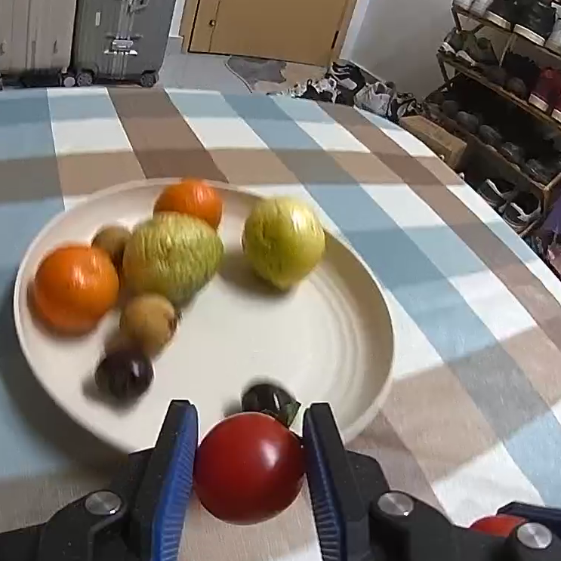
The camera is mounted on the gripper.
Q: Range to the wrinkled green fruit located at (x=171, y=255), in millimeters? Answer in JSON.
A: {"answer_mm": 220}
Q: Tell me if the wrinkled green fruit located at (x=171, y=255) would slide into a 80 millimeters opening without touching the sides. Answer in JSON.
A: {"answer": true}
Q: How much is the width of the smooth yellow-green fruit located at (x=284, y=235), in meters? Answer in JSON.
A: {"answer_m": 0.047}
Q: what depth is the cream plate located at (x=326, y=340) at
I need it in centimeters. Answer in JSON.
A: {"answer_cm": 25.7}
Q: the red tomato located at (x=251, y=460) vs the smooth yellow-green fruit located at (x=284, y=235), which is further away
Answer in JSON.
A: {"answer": "smooth yellow-green fruit"}
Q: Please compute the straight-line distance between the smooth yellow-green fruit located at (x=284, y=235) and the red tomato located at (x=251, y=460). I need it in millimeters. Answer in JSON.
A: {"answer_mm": 159}
